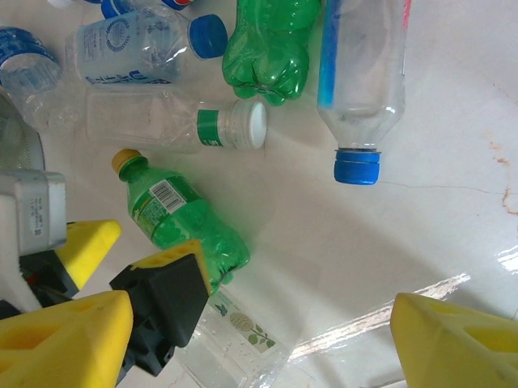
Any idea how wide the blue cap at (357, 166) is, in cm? 2.9 cm
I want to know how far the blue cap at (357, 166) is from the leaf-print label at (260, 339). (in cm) 15.5 cm
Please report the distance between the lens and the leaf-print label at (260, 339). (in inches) 9.9 in
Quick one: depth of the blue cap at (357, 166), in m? 0.210 m
